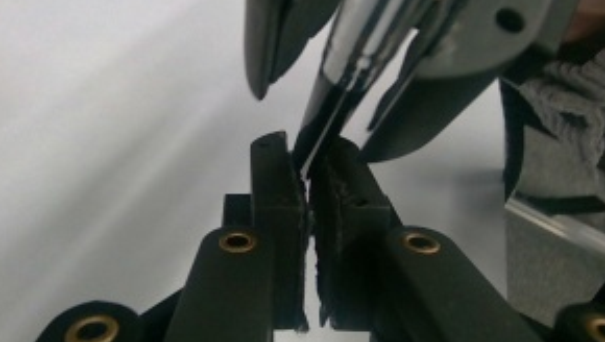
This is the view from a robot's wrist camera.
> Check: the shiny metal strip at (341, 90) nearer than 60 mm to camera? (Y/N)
N
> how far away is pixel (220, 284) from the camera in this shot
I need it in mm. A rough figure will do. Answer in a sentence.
It's about 64 mm away.
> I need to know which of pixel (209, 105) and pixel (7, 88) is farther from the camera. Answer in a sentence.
It would be pixel (209, 105).
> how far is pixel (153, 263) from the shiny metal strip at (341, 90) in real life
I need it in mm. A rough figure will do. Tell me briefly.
Best guess: 158 mm.
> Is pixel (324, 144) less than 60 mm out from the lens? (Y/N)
N
